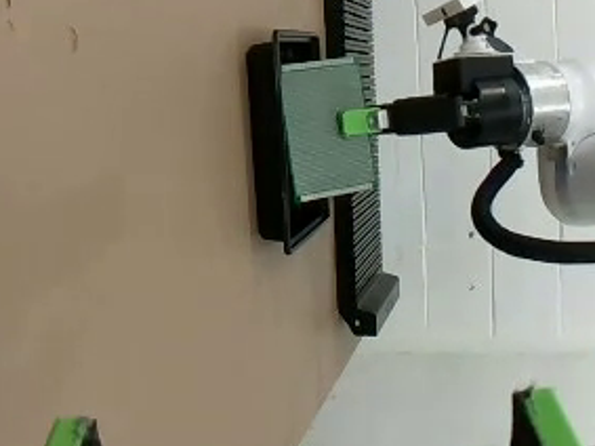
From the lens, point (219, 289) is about 0.57 m away.
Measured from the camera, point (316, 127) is 0.65 m away.
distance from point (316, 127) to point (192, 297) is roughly 0.21 m
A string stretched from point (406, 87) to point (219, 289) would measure 1.59 m.
